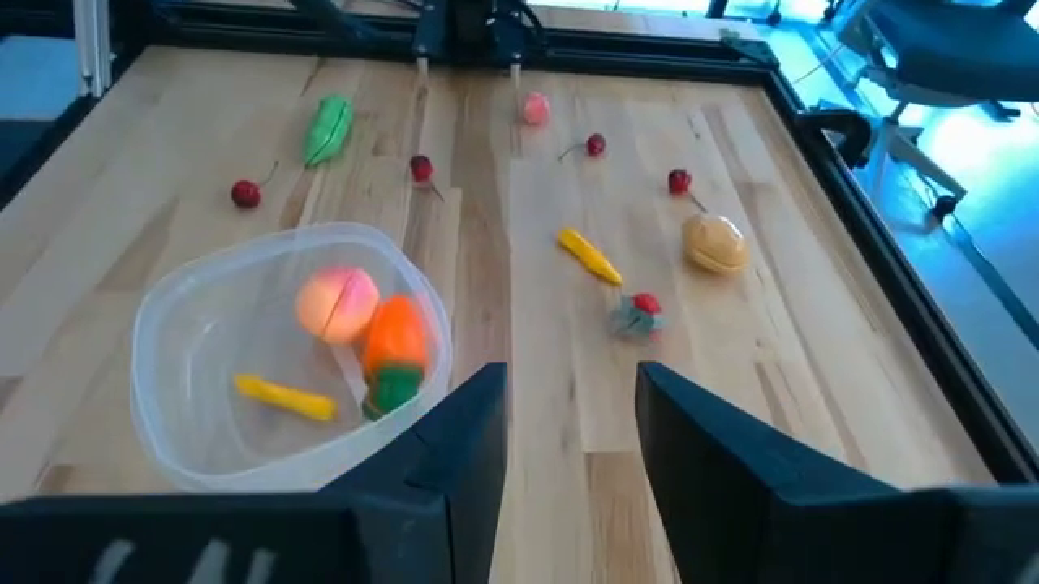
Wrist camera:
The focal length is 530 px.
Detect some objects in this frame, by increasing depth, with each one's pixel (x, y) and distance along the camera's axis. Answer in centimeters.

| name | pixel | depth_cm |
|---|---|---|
| yellow toy | [314, 406] | 32.6 |
| orange toy carrot | [396, 328] | 33.1 |
| pink orange toy peach | [335, 305] | 33.1 |
| clear plastic container | [224, 313] | 37.0 |
| red toy cherry | [646, 302] | 37.9 |
| toy bread bun | [713, 244] | 42.3 |
| red toy cherry | [245, 195] | 43.2 |
| yellow toy | [572, 240] | 43.8 |
| red toy cherry | [421, 166] | 47.3 |
| green toy pea pod | [331, 124] | 49.1 |
| red toy cherry | [679, 180] | 49.7 |
| pink toy | [536, 111] | 54.7 |
| black office chair | [929, 52] | 158.1 |

